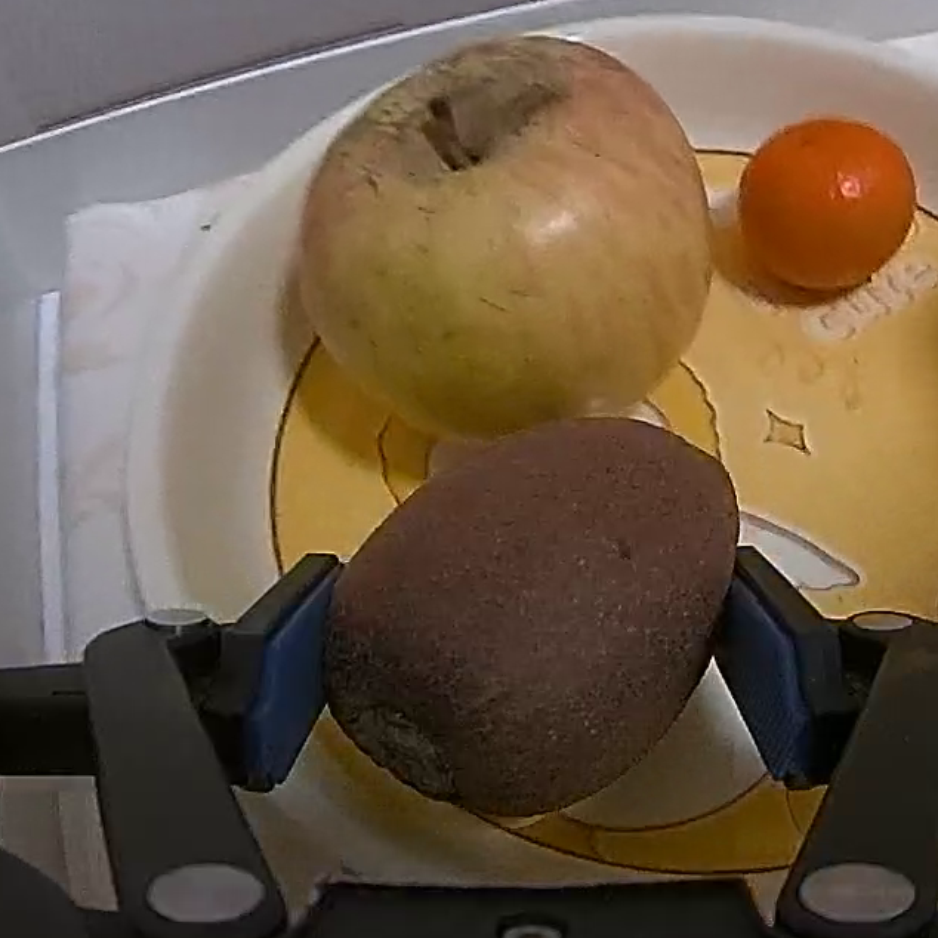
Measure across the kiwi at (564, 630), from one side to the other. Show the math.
True size ≈ 4.4 cm
Edge pixels: (422, 488), (665, 731)
Apparent size = √((665 - 422)² + (731 - 488)²) = 344 px
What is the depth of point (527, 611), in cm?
12.5
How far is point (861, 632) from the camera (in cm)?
10.7
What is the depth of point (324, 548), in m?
0.193
